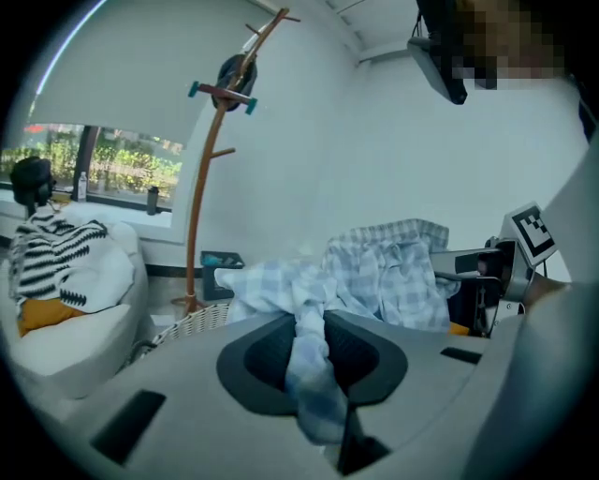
**Question:** What is the distance between the camera and the spot at column 253, row 218 (inches)?
**Answer:** 38.6

**Question:** Looking from the camera, how much further away is the spot at column 341, row 133 than the wooden coat stand near column 205, row 164 (inches)?
**Answer:** 26.3

**Question:** distance between the spot at column 219, row 123 and the wooden coat stand near column 205, row 164 (inches)?
**Answer:** 6.0

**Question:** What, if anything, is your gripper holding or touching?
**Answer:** My gripper is holding part of a light blue and white checked cloth.

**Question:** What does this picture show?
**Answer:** It shows a gripper with black jaws handling a blue and white checked cloth in a white-walled room with a coat stand and a white armchair.

**Question:** How much farther from the camera is the spot at column 323, row 199 than the spot at column 248, row 212 (inches)?
**Answer:** 7.2

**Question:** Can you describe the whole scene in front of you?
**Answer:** I'm in a bright room with white walls, and a checked blue and white cloth is at my gripper, with a wicker basket partly visible beneath it. To the left, a white armchair with a black and white striped item on it sits by a window with a partly lowered blind and greenery outside. A wooden coat stand with a dark hat or bag on it stands near the corner, and a black and white square marker is visible on equipment to the right.

